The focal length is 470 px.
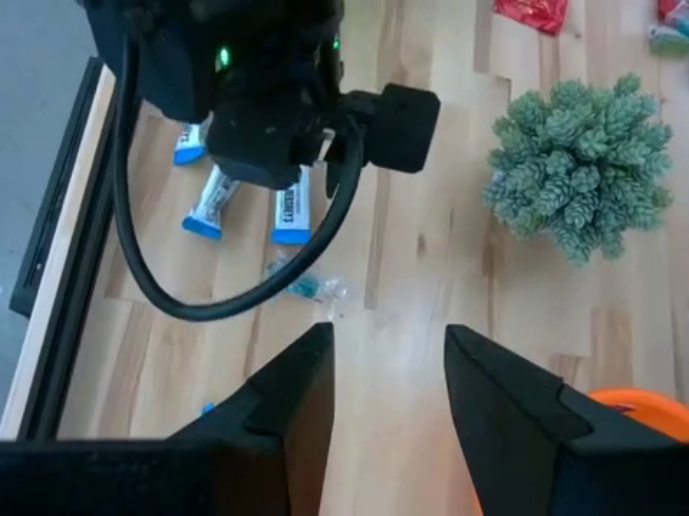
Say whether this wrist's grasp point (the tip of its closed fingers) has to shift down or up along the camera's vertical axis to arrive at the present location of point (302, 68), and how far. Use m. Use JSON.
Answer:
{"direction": "up", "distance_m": 0.127}

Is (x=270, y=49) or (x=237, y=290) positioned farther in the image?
(x=237, y=290)

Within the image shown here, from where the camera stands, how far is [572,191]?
340mm

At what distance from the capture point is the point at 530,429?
6.6 centimetres

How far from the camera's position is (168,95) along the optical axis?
21.5 cm

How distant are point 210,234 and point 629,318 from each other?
400 mm

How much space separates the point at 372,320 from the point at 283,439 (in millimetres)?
358

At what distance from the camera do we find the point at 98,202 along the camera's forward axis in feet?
1.295

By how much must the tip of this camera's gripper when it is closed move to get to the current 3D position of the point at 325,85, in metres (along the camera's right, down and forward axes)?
(-0.023, -0.123, 0.168)

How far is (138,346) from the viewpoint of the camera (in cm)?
38.2

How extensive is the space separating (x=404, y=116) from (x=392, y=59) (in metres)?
0.223

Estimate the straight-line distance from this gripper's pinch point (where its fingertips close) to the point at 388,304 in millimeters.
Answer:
310

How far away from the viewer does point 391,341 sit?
16.14 inches

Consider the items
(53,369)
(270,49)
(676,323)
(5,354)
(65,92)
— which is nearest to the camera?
(270,49)

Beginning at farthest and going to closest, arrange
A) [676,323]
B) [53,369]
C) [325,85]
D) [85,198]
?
[676,323]
[85,198]
[53,369]
[325,85]

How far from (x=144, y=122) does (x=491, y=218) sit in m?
0.339

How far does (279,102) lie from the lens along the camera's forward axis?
0.860 feet

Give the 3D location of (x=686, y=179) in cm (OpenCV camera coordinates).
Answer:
(36.7, -8.4, 49.0)

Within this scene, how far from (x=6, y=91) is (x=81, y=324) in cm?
125.5

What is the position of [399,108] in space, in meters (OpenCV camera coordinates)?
(0.035, -0.095, 0.295)

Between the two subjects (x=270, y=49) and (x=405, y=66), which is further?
(x=405, y=66)

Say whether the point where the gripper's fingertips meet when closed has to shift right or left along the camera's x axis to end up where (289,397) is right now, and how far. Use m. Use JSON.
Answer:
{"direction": "left", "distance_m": 0.020}

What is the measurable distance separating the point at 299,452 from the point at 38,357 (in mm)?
377

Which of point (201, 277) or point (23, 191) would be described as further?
point (23, 191)

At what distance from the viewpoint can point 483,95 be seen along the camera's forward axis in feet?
1.587

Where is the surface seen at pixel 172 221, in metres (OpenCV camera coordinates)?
(-0.151, -0.032, 0.411)

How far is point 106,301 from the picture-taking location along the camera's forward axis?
1.272ft
